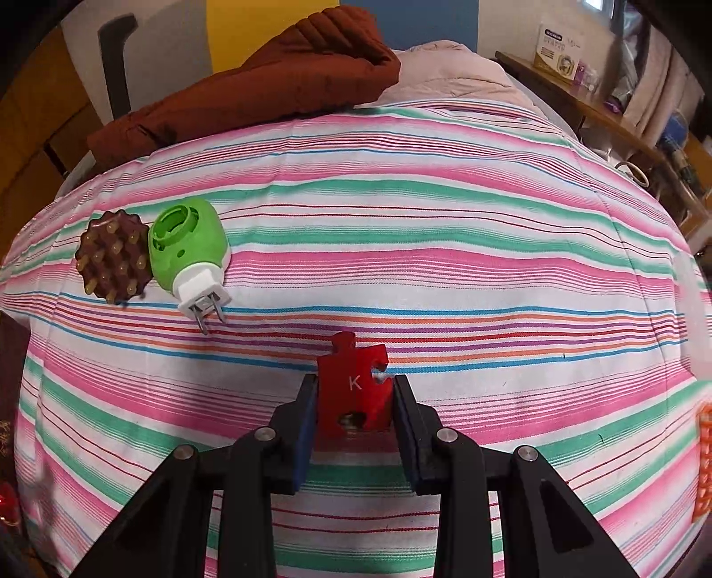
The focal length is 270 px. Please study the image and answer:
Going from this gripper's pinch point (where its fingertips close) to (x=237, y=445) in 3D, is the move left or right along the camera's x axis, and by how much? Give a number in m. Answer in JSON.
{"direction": "left", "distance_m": 0.035}

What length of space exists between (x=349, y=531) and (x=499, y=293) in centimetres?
14.5

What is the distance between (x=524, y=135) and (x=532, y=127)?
1.74 inches

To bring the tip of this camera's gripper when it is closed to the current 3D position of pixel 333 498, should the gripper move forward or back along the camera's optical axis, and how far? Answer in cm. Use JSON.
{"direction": "back", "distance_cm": 3.0}

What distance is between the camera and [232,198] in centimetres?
18.1

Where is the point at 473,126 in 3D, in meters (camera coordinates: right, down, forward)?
(0.128, -0.197, 0.224)

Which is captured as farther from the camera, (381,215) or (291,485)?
(381,215)

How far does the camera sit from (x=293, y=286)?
14.7 cm

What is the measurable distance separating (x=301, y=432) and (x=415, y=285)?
3.84 inches

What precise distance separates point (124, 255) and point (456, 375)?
0.205m

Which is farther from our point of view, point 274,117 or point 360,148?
point 274,117

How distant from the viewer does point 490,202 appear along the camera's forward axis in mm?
171

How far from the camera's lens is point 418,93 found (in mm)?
285

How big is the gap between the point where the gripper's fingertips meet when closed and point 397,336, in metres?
0.031

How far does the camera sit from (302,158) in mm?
197

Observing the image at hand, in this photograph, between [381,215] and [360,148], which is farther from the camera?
[360,148]

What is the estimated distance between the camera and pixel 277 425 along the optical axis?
8.2 centimetres

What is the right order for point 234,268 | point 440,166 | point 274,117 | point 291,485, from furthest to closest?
point 274,117, point 440,166, point 234,268, point 291,485

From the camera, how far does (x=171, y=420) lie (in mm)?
113

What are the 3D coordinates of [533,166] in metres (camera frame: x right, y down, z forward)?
(0.172, -0.138, 0.194)

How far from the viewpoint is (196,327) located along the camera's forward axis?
0.136m

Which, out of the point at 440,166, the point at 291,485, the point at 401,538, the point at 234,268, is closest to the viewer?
the point at 291,485

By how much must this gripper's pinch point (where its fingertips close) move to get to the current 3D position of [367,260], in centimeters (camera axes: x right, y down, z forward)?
(0.6, -6.5, 2.4)

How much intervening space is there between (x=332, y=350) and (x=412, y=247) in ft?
0.250

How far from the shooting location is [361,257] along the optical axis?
154 millimetres

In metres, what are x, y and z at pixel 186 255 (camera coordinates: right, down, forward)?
(-0.087, -0.028, 0.121)

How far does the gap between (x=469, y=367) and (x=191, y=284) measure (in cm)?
14.6
